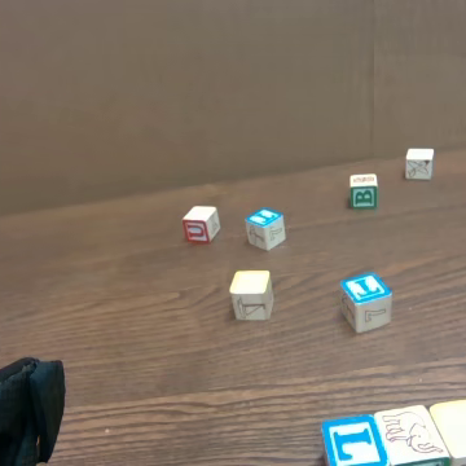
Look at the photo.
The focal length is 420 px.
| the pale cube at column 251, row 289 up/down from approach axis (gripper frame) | Down: 116 mm |
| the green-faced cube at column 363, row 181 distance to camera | 473 mm |
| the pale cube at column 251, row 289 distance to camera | 338 mm |
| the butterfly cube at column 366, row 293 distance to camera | 314 mm |
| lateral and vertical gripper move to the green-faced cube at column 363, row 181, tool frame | Right: 125 mm, then down: 83 mm |
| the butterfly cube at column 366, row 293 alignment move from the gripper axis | Right: 87 mm, then down: 106 mm |
